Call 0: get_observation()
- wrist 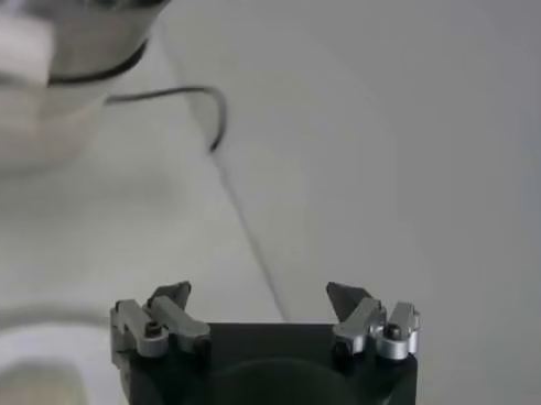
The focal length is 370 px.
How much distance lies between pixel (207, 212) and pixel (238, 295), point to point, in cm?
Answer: Taking depth into account, pixel (207, 212) and pixel (238, 295) are 11.6 cm apart.
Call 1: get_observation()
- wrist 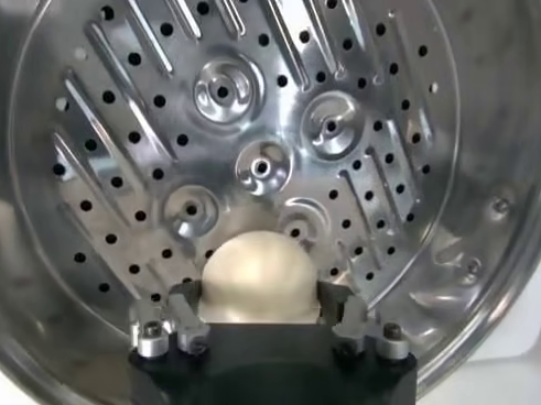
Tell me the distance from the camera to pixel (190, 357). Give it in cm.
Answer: Relative to the camera, pixel (190, 357) sits at a depth of 14.0 cm.
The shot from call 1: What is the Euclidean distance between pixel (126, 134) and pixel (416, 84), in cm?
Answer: A string stretched from pixel (126, 134) to pixel (416, 84) would measure 18.5 cm.
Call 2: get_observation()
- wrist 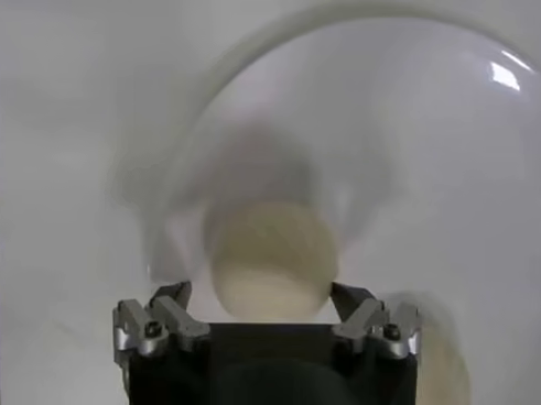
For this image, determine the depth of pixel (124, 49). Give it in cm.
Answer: Seen from the camera, pixel (124, 49) lies at a depth of 24.3 cm.
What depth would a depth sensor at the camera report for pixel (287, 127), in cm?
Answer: The z-distance from the camera to pixel (287, 127) is 25.1 cm.
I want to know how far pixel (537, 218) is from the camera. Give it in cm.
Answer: In this image, the depth of pixel (537, 218) is roughly 28.6 cm.
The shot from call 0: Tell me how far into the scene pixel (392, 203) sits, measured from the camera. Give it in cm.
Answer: The range from the camera to pixel (392, 203) is 42.0 cm.
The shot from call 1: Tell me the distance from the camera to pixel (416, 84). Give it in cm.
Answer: Along the camera's viewing axis, pixel (416, 84) is 24.4 cm out.
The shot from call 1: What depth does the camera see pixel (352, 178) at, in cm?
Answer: The camera sees pixel (352, 178) at a depth of 25.1 cm.
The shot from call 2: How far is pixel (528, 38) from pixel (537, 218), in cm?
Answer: Pixel (528, 38) and pixel (537, 218) are 13.2 cm apart.
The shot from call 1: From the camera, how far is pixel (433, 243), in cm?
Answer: Looking through the camera, pixel (433, 243) is about 27.7 cm away.
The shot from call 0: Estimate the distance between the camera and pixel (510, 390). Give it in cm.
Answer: The camera sees pixel (510, 390) at a depth of 37.0 cm.
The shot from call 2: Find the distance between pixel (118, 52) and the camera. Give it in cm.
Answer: Pixel (118, 52) appears at a camera distance of 24.2 cm.
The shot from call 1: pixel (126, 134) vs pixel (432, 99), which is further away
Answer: Between pixel (126, 134) and pixel (432, 99), the more distant from the lens is pixel (432, 99).
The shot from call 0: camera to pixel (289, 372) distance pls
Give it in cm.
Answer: The camera's distance to pixel (289, 372) comes out to 13.2 cm.
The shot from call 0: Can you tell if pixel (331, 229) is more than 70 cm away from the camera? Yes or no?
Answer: no
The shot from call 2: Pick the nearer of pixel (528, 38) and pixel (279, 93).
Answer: Out of pixel (528, 38) and pixel (279, 93), closest to the camera is pixel (279, 93).
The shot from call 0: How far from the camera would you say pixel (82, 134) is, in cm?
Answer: From where the picture was taken, pixel (82, 134) is about 41.3 cm away.
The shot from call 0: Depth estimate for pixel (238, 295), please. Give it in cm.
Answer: Along the camera's viewing axis, pixel (238, 295) is 45.7 cm out.
